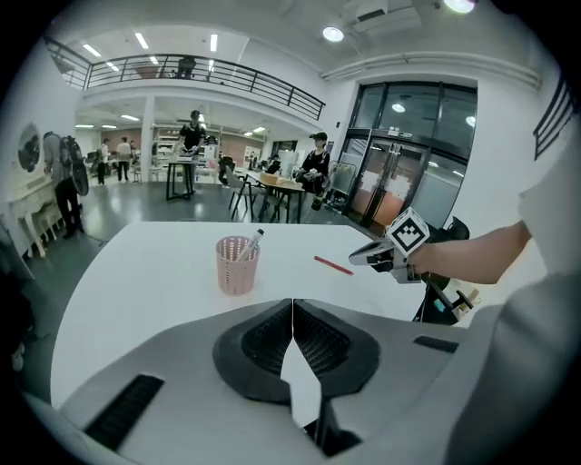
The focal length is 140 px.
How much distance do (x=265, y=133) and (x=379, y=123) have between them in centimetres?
433.3

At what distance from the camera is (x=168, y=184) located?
1973 millimetres

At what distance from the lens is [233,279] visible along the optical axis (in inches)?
10.09

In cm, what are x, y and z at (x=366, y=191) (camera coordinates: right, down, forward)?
(213.1, -120.4, 356.1)

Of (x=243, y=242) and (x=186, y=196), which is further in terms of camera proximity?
(x=186, y=196)

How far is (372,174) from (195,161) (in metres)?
4.355

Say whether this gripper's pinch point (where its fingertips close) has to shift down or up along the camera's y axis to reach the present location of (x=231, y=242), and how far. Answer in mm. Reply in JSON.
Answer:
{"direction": "up", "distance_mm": 32}

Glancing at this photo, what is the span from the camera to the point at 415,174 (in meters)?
2.482

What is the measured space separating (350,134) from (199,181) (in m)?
5.029

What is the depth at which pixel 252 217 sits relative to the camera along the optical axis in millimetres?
2329

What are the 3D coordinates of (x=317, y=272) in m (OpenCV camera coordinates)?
(0.079, 0.124, 0.414)

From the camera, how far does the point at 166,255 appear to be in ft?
0.971

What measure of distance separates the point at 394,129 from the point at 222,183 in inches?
202.21

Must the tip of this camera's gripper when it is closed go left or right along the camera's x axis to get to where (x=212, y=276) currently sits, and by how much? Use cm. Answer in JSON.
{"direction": "left", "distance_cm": 19.9}

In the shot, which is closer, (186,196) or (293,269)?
(293,269)

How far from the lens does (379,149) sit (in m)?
3.081

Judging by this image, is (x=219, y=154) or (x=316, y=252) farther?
(x=219, y=154)

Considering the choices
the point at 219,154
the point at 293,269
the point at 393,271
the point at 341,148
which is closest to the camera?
the point at 393,271

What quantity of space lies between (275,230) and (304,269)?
0.242m

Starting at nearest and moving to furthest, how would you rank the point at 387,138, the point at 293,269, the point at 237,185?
the point at 293,269, the point at 237,185, the point at 387,138

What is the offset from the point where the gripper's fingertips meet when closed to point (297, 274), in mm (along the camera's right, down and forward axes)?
(8, 67, 277)

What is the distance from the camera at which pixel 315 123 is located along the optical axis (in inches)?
159.46

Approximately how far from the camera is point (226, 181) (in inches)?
151.87

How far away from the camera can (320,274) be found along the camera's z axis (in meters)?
0.411

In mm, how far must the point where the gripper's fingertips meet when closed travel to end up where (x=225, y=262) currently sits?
183

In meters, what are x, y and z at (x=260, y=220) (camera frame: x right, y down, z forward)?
(-0.436, -0.179, 1.861)

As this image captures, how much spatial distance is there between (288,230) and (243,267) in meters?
0.385
